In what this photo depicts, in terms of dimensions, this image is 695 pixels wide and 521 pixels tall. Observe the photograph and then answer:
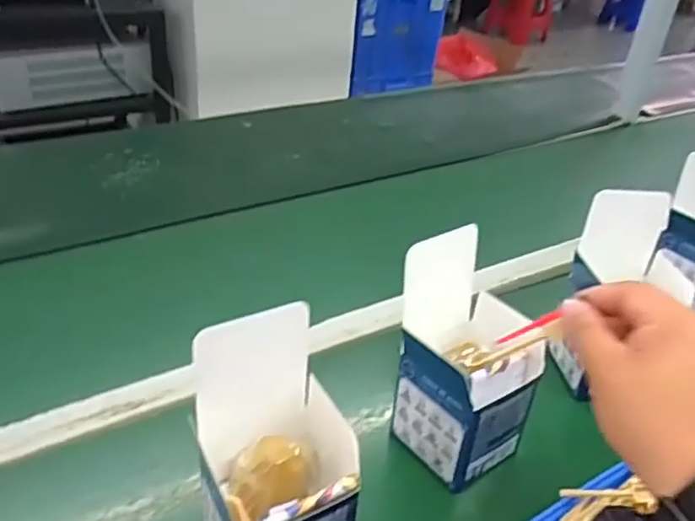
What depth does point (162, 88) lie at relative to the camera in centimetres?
224.3

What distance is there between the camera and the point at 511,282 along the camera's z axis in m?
0.785

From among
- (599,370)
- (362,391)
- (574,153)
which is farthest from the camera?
(574,153)

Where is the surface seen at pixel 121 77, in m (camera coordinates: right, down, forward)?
(-0.727, -0.591, 2.100)

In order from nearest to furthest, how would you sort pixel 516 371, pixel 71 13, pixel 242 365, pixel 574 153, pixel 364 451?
pixel 242 365 → pixel 516 371 → pixel 364 451 → pixel 574 153 → pixel 71 13

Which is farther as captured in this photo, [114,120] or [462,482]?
[114,120]

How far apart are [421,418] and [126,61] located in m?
1.917

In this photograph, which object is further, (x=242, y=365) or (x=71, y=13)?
(x=71, y=13)

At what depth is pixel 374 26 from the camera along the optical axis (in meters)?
2.419

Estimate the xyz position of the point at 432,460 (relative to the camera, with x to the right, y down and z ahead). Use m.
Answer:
(0.070, 0.164, 0.534)

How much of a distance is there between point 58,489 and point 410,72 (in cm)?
228.4

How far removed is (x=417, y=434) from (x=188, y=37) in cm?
193.0

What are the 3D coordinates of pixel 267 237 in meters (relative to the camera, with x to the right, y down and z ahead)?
(-0.128, -0.037, 1.042)

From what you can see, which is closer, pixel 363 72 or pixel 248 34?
pixel 248 34

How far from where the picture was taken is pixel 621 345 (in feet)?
1.241

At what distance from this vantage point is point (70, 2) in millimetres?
1951

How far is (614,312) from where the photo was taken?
1.315 ft

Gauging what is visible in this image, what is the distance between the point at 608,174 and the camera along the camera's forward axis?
4.271 feet

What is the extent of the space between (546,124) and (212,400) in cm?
105.3

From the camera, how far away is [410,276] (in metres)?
0.503

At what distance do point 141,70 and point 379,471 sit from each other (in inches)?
74.45

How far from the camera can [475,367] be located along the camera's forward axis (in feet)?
1.646
